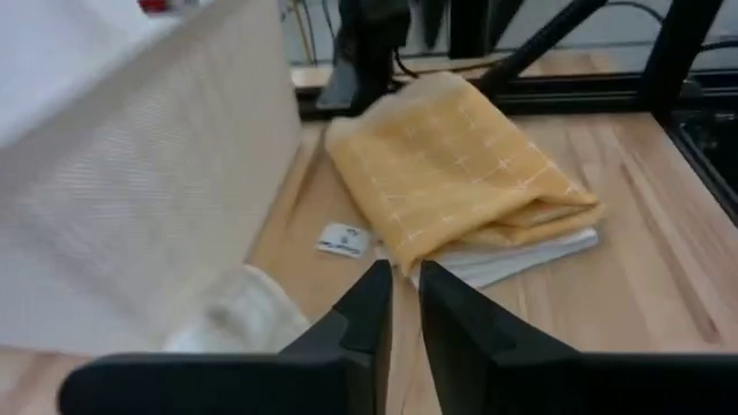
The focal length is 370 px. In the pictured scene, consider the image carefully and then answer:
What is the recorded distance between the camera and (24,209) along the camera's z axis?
0.165 metres

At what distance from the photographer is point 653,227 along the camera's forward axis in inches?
13.62

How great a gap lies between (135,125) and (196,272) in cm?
12.4

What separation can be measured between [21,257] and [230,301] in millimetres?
144

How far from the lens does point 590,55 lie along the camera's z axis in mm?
595

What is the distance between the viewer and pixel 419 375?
0.277 meters

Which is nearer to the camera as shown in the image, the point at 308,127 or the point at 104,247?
the point at 104,247

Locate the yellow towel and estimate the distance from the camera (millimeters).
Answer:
(462, 173), 397 millimeters

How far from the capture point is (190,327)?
28.7 centimetres

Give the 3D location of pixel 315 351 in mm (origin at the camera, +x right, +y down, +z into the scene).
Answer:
(-9, 22, 58)

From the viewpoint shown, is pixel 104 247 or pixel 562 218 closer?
pixel 104 247

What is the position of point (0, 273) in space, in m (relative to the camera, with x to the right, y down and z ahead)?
(-0.208, 0.035, 0.207)

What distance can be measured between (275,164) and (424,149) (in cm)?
17.1

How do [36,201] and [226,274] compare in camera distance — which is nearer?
[36,201]

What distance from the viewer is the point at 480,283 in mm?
323

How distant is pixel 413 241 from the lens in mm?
332

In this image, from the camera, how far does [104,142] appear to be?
195 mm

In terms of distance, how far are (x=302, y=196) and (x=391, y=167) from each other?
0.109 metres
